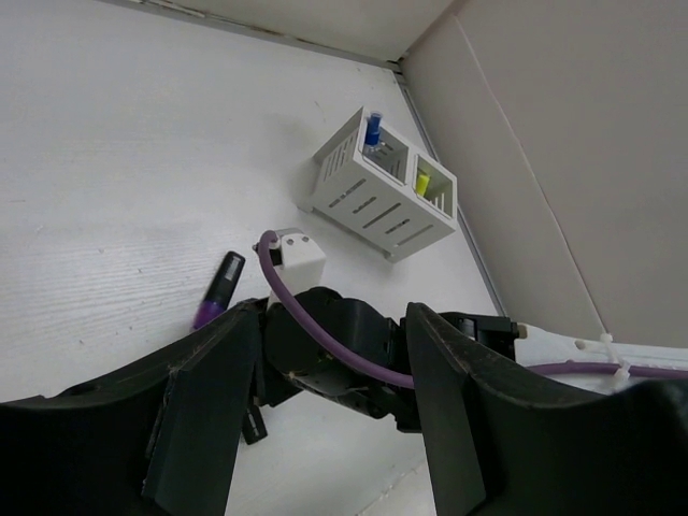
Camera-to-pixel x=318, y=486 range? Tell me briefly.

Somewhere near 471 millimetres.

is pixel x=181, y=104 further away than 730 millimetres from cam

no

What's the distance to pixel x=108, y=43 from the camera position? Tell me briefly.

Estimated at 511 millimetres.

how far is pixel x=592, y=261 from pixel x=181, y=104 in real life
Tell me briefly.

~716 millimetres

